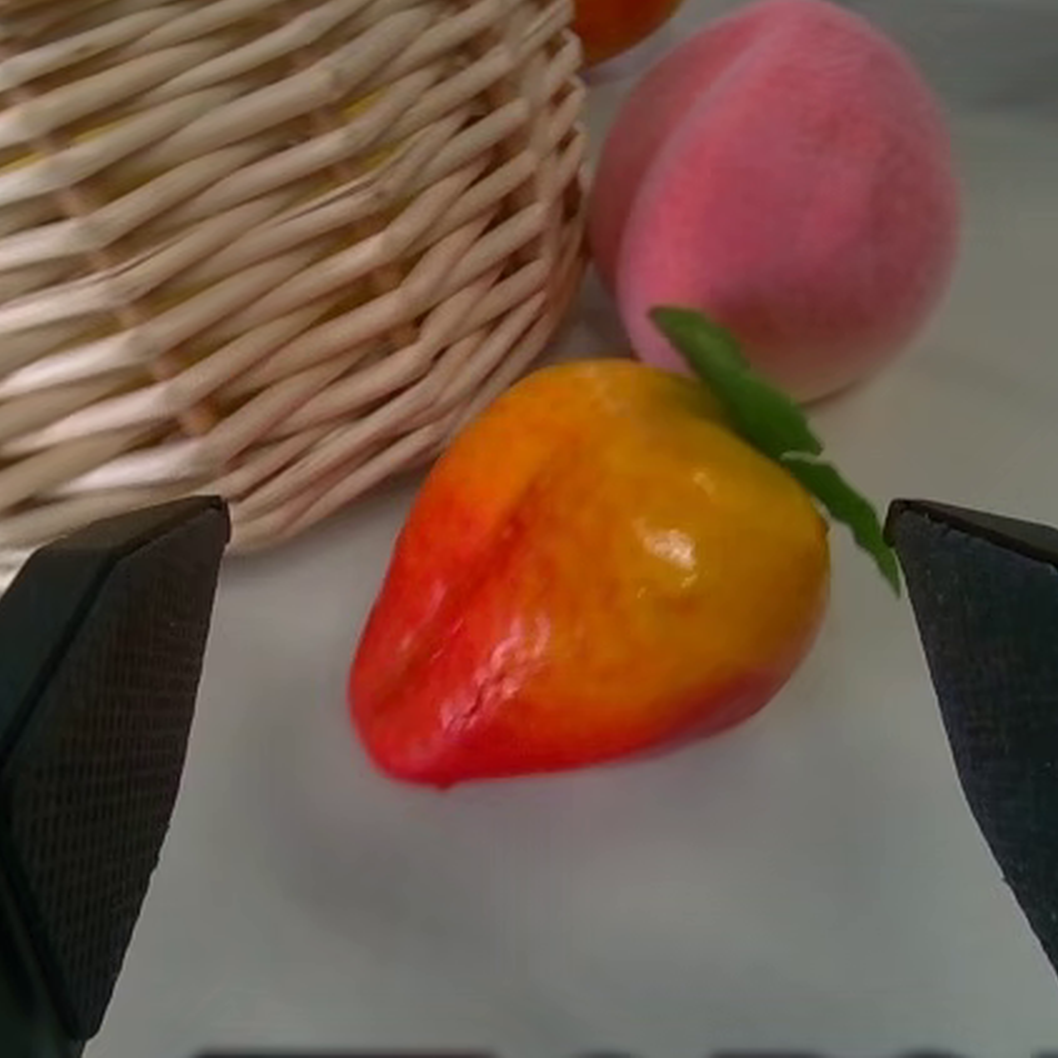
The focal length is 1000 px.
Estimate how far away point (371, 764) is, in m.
0.150
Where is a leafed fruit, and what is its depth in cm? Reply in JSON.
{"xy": [609, 559], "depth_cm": 12.6}
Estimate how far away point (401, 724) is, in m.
0.142
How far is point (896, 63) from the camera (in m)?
0.175
